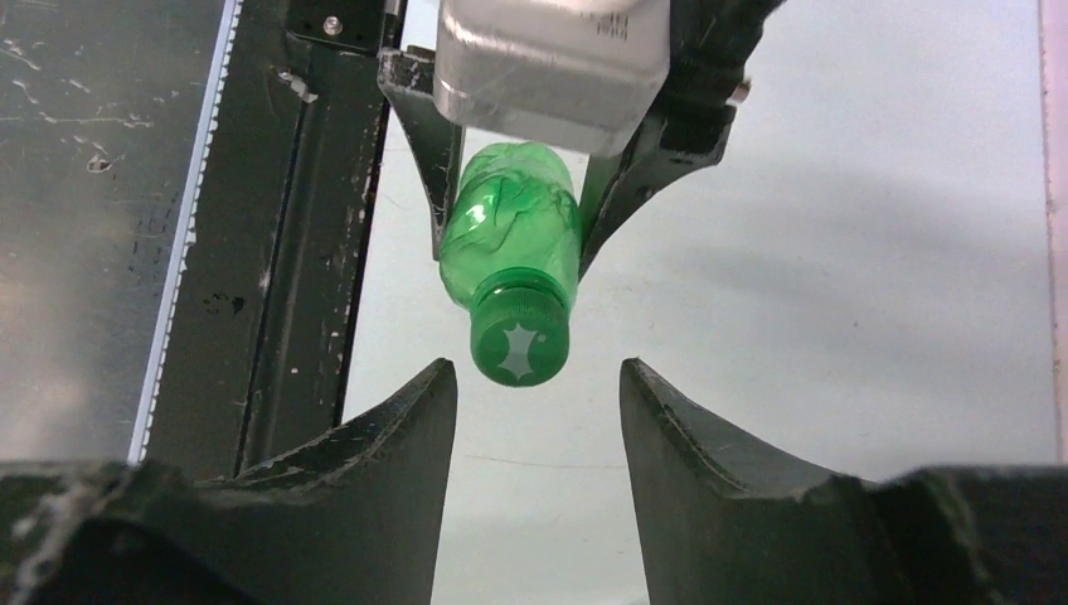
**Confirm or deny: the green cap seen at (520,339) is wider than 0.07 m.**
no

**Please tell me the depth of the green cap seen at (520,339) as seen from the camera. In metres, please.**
0.159

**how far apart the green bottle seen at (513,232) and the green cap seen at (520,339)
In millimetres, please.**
49

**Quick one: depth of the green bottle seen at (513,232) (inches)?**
7.6

